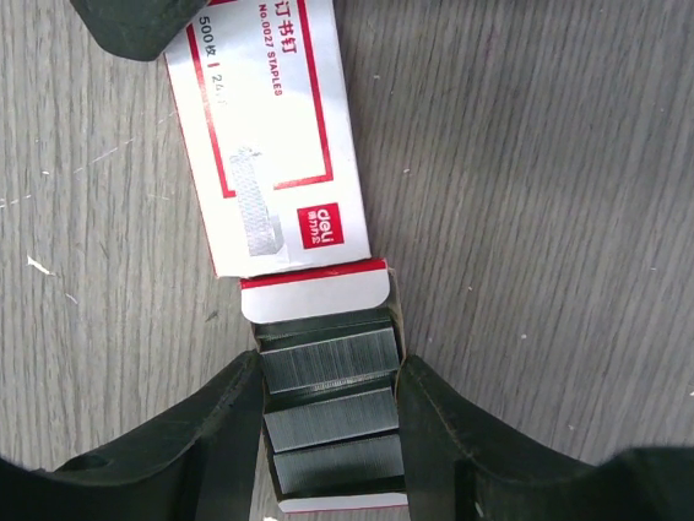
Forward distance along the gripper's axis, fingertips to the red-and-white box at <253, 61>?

1.3 in

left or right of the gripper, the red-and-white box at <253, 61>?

left

